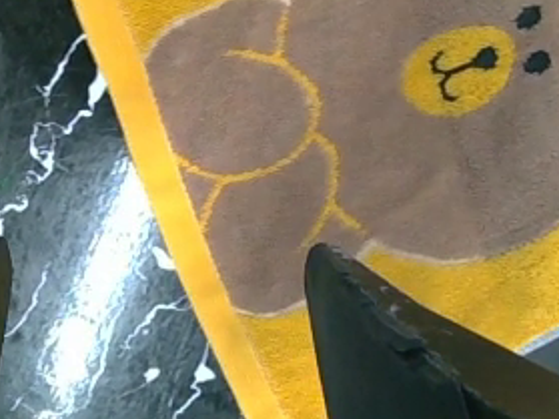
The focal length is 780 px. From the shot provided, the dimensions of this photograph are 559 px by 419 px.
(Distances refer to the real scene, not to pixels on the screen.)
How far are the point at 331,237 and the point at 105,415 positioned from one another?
0.11 m

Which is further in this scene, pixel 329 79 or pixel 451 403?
pixel 329 79

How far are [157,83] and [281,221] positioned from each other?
0.237ft

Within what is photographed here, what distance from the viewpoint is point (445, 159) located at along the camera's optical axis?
0.32 metres

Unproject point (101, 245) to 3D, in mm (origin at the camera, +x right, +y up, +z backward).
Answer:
(-67, -14, -288)

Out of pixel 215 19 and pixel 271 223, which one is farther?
pixel 271 223

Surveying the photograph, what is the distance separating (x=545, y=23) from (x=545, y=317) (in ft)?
0.40

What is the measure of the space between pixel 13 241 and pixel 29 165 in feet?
0.10

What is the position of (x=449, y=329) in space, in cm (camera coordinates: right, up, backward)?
(2.2, -1.6, -10.7)

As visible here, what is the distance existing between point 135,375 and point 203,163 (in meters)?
0.09

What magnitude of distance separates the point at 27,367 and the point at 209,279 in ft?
0.26

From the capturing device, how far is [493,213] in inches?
12.93

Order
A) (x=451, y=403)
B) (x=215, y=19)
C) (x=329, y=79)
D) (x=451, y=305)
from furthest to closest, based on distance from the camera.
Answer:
(x=451, y=305) > (x=329, y=79) > (x=215, y=19) > (x=451, y=403)

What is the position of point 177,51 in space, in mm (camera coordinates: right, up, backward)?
(-36, 56, -273)

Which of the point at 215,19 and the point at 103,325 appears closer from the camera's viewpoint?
the point at 215,19

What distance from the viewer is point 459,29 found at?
0.30m

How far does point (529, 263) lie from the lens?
13.32 inches

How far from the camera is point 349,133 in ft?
0.99

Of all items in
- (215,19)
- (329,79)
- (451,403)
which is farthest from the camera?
(329,79)

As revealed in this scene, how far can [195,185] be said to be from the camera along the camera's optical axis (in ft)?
0.95

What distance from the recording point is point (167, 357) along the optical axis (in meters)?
0.31

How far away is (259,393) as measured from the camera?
1.045 ft

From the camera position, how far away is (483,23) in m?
0.30
